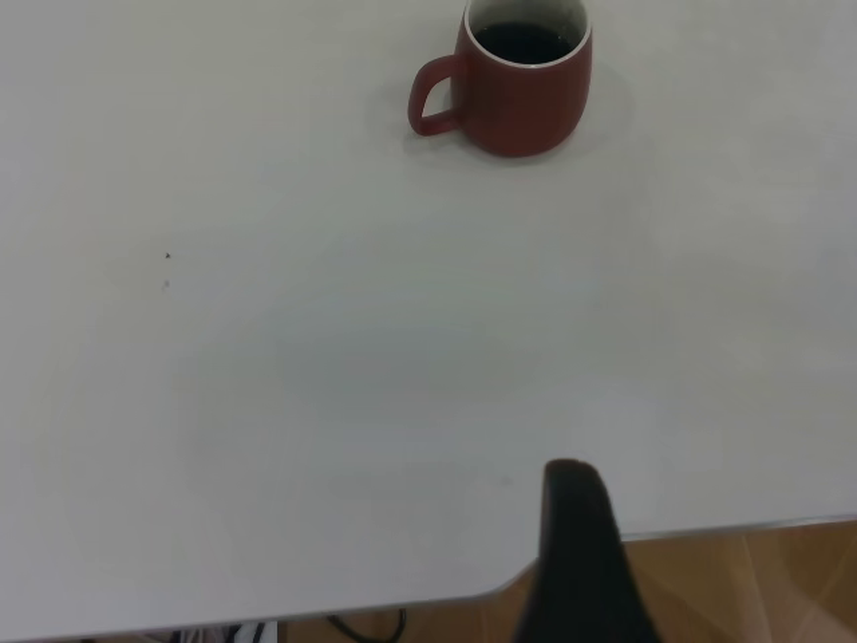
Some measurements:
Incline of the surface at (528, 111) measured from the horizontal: 90°
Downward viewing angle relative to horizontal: 63°
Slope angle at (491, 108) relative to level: 89°
